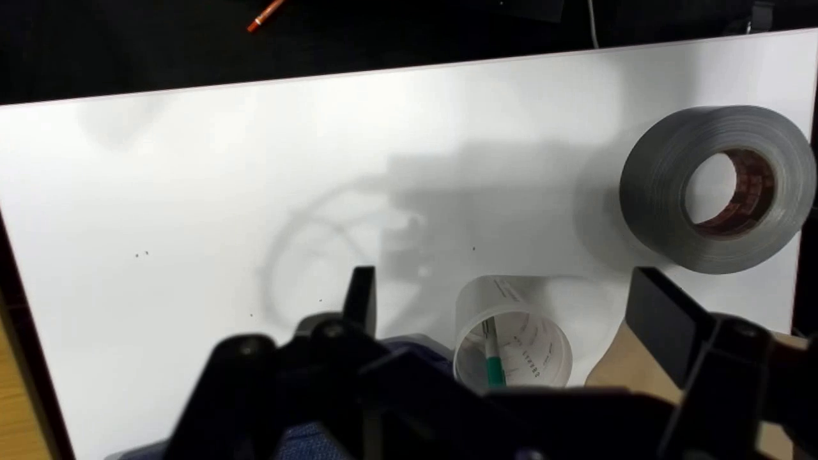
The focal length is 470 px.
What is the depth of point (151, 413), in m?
0.49
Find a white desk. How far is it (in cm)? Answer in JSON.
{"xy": [167, 198], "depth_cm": 43.5}
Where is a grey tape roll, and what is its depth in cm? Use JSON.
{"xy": [658, 192], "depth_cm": 38.7}
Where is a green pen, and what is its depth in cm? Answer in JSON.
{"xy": [492, 353], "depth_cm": 41.5}
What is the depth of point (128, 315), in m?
0.46
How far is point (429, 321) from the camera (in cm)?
47.1
